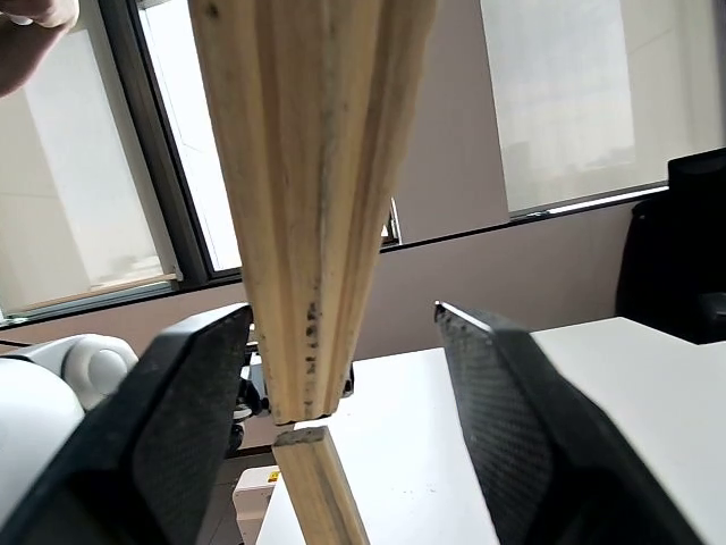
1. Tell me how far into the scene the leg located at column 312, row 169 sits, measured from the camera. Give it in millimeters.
The depth is 74 millimetres.
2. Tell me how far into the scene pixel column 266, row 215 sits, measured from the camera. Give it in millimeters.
The depth is 81 millimetres.
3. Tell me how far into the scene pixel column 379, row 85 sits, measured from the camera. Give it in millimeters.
The depth is 63 millimetres.
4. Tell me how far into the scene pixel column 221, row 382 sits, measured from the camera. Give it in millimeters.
The depth is 82 millimetres.
